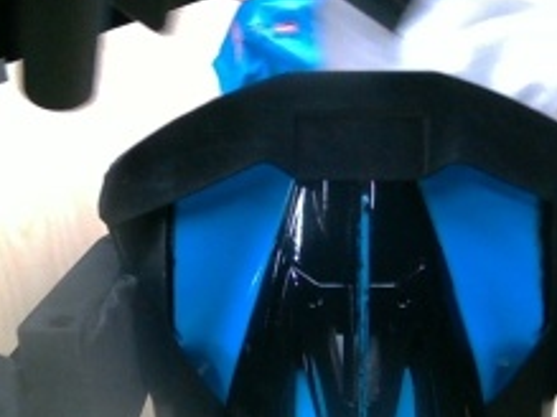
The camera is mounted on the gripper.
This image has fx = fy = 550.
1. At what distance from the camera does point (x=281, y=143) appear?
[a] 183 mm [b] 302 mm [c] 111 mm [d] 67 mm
d
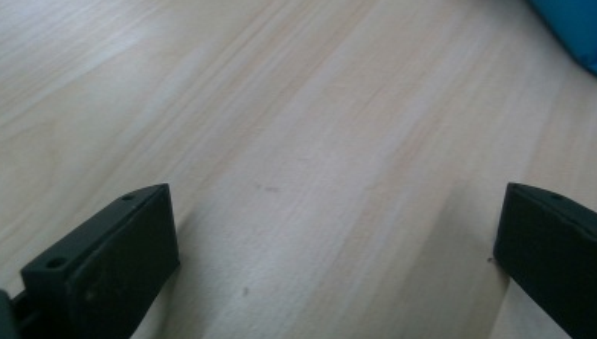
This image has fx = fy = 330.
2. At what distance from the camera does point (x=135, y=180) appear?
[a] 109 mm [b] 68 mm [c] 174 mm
a
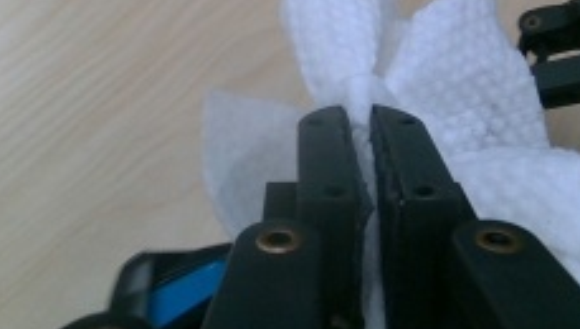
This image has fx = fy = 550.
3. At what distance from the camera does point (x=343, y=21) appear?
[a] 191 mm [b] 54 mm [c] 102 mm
c
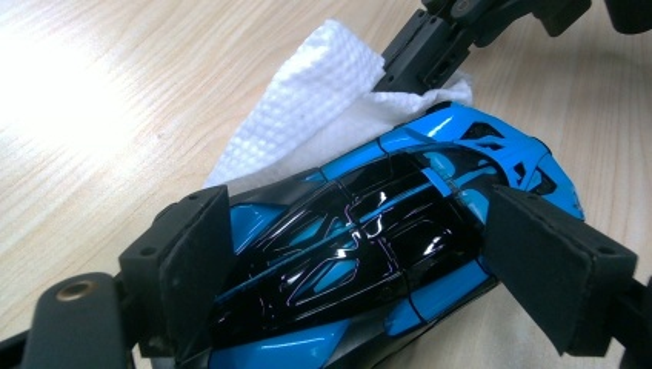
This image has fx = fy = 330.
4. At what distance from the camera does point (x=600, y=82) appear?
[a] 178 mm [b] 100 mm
a
